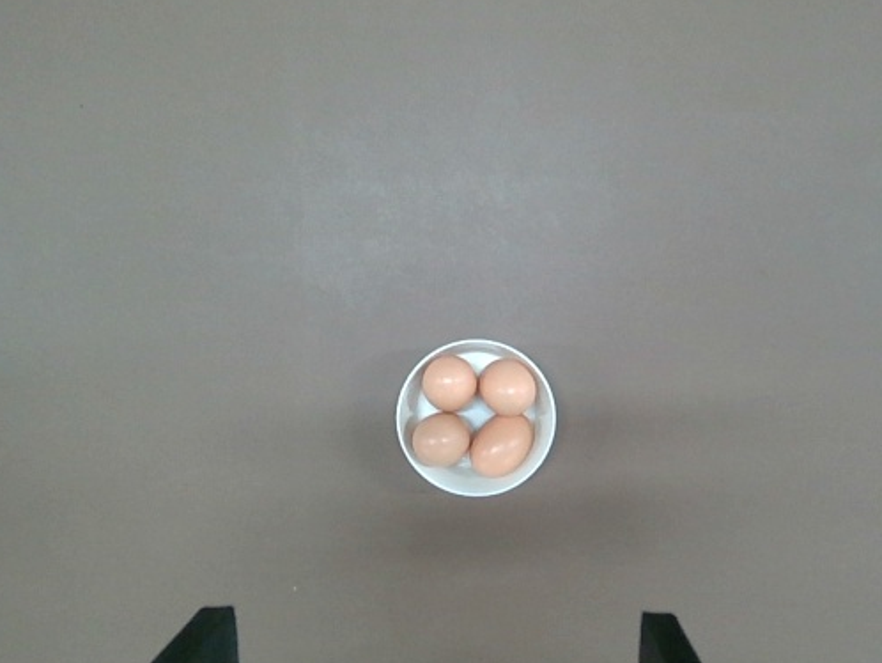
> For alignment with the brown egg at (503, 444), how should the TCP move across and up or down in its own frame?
Move the gripper 2.5 cm right and 3.1 cm down.
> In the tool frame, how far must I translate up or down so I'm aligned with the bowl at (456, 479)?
The TCP, moving up or down in the gripper's own frame to center on the bowl at (456, 479), needs to go 6.0 cm down.
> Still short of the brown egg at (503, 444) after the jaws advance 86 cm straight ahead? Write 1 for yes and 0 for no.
0
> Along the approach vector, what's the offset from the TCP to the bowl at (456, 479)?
Roughly 35.7 cm ahead of the tips.
